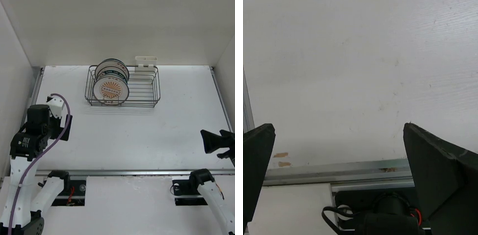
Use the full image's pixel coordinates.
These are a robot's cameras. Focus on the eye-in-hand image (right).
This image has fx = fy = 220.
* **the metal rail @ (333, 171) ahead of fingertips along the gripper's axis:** 74 mm.
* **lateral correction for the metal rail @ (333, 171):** Left by 17 mm.
